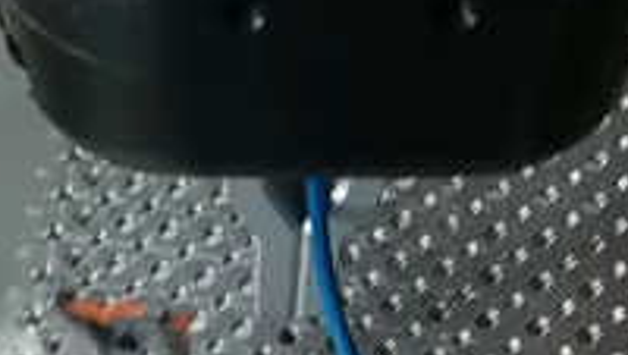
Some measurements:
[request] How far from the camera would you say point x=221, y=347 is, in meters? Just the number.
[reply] 0.398
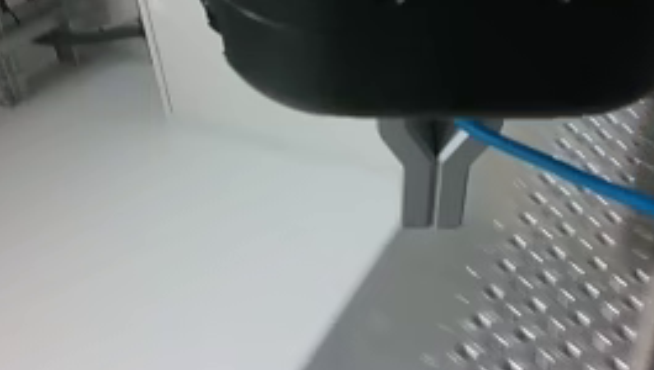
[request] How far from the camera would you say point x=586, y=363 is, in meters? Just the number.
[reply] 0.320
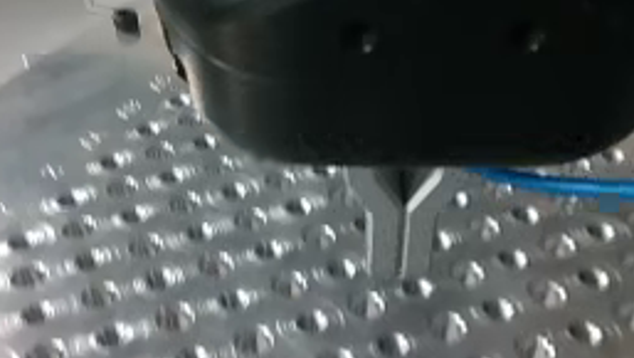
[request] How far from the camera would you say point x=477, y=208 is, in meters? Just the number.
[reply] 0.209
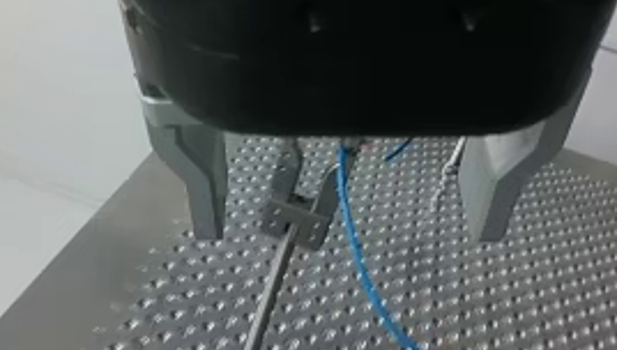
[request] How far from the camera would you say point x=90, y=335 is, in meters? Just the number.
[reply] 0.380
